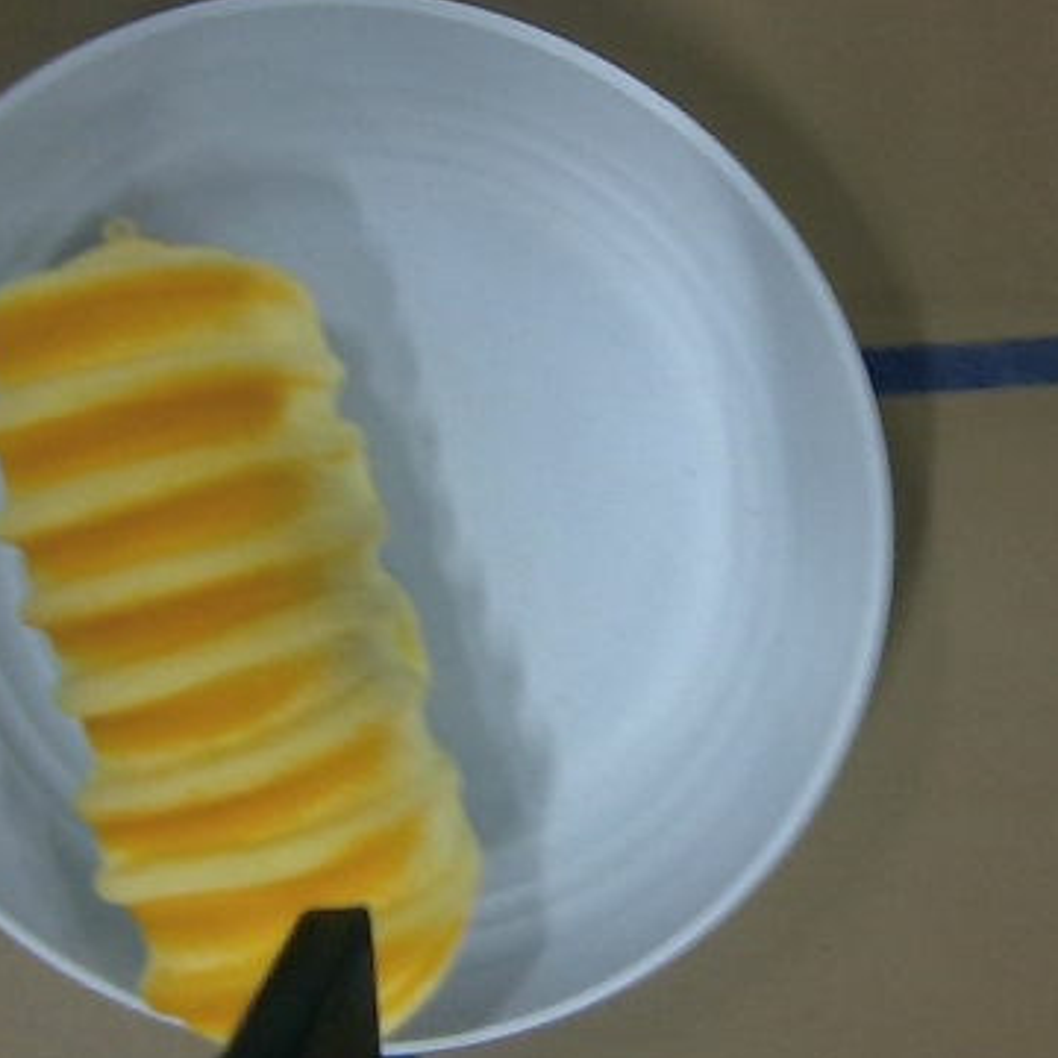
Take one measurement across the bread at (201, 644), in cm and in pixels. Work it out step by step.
Real span ≈ 5.8 cm
Opposite edges: (63, 684), (397, 589)
Span in the image = √((397 − 63)² + (684 − 589)²) = 347 px
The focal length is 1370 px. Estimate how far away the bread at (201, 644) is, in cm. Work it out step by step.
Depth = focal length × real span ÷ span in the image = 1370 × 5.8 ÷ 347 = 22.9 cm
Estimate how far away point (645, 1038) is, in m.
0.294
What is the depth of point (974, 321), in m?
0.267
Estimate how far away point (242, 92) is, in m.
0.248
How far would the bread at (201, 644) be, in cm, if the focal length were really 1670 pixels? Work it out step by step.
Depth = focal length × real span ÷ span in the image = 1670 × 5.8 ÷ 347 = 27.9 cm
